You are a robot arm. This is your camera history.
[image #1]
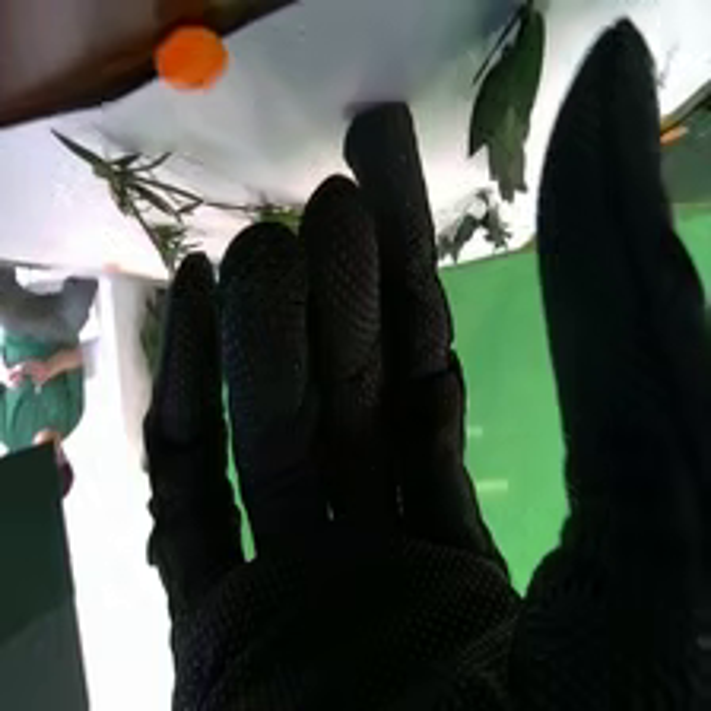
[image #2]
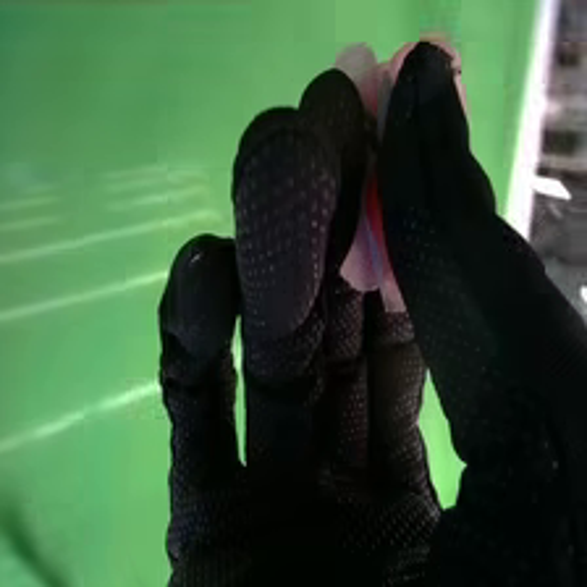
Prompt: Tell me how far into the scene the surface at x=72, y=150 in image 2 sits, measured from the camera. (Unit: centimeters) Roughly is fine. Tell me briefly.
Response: About 27 cm.

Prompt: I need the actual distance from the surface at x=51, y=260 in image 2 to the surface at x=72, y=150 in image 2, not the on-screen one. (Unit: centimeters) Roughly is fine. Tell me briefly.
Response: approx 6 cm

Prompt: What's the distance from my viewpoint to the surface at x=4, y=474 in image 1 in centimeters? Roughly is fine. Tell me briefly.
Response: Looks like 50 cm.

